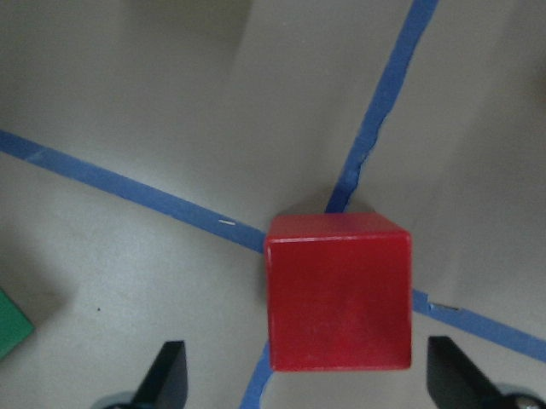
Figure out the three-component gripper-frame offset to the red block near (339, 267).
0.4 in right / 1.6 in up / 0.9 in back.
